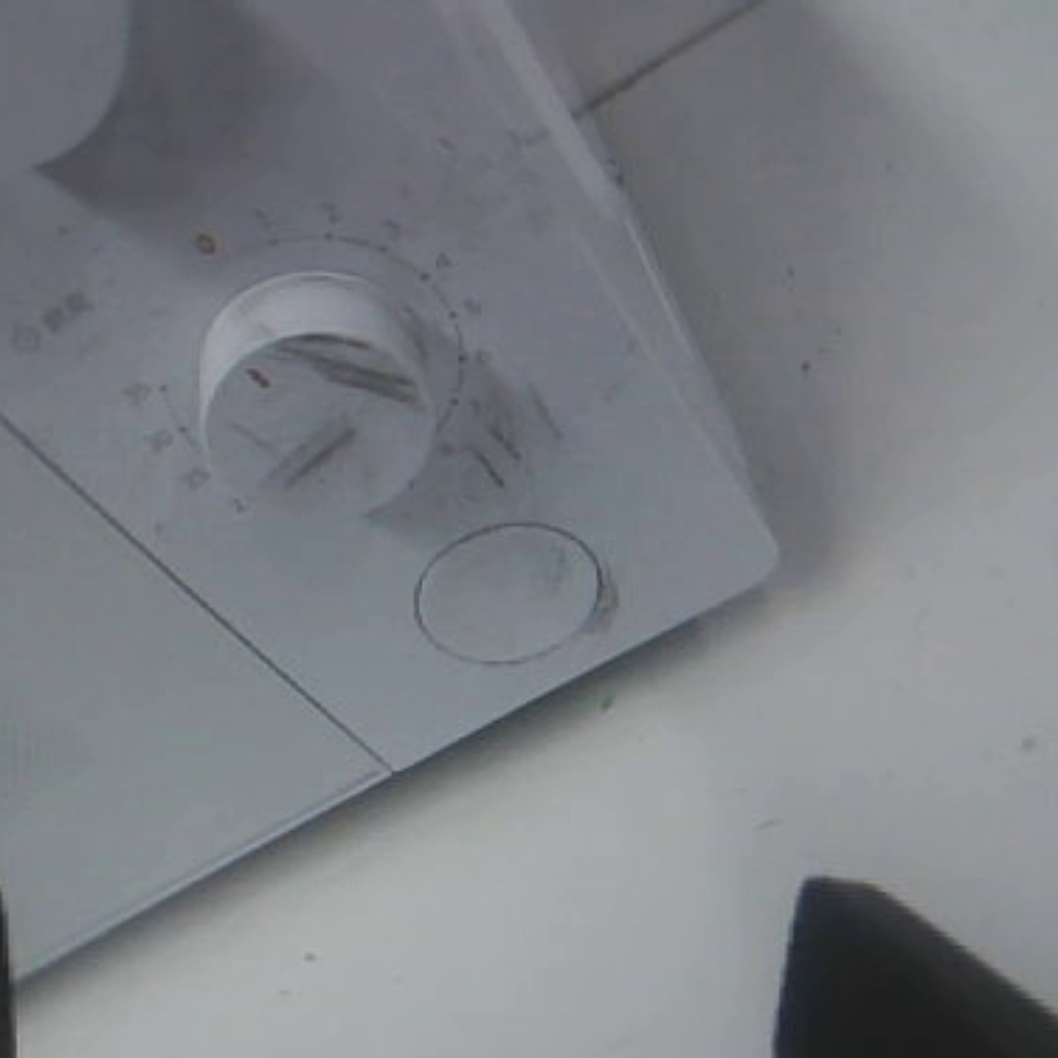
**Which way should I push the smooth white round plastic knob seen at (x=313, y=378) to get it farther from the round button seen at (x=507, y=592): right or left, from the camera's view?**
left

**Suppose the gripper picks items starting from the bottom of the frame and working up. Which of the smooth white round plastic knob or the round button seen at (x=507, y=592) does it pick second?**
the smooth white round plastic knob

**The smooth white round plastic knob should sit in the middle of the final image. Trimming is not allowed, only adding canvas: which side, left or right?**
left

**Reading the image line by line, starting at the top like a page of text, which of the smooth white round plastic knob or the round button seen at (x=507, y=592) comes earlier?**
the smooth white round plastic knob

